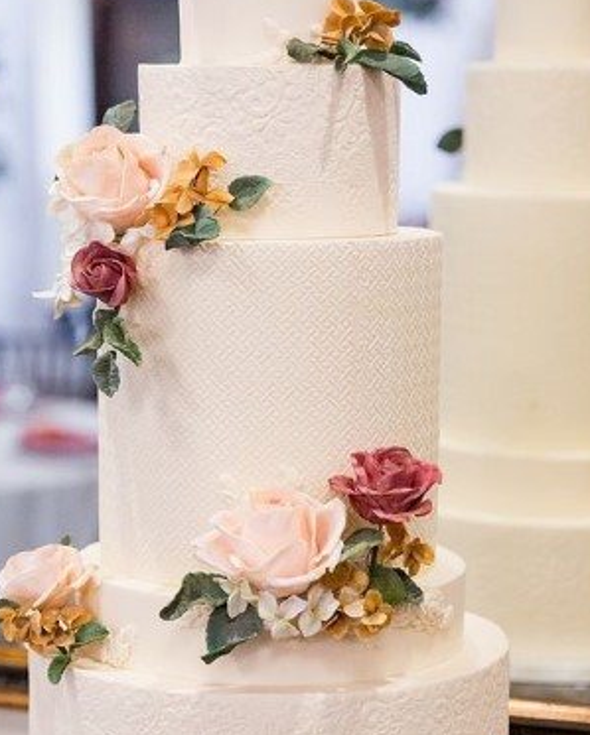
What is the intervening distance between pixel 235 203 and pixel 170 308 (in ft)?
0.37

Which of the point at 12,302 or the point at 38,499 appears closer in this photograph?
the point at 38,499

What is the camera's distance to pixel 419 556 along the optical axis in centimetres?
188

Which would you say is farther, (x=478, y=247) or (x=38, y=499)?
(x=38, y=499)

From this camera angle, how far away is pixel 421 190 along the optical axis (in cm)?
312

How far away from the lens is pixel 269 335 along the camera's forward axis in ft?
6.09

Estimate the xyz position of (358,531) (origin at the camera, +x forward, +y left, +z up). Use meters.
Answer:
(1.86, -0.06, -0.15)

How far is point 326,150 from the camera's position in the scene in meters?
1.90

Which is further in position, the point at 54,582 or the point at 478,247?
the point at 478,247

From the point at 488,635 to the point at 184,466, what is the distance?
40 cm

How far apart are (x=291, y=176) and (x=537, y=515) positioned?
832mm

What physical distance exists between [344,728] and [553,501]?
0.78 metres

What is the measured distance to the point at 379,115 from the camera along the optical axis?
1928 mm

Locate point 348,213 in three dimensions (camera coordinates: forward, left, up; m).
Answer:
(1.92, -0.05, 0.14)

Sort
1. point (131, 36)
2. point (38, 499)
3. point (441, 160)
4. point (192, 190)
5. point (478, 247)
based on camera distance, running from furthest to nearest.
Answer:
point (131, 36)
point (38, 499)
point (441, 160)
point (478, 247)
point (192, 190)

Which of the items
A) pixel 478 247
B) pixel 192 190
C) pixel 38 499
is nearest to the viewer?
pixel 192 190

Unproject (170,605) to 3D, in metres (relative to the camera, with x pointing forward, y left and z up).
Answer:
(1.84, 0.11, -0.21)

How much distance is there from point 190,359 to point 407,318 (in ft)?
0.69

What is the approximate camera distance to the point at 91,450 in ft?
13.4

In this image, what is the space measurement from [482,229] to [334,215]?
0.70m

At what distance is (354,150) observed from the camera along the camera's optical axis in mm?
1912

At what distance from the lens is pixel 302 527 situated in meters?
1.79

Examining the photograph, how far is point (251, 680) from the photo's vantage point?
6.14ft
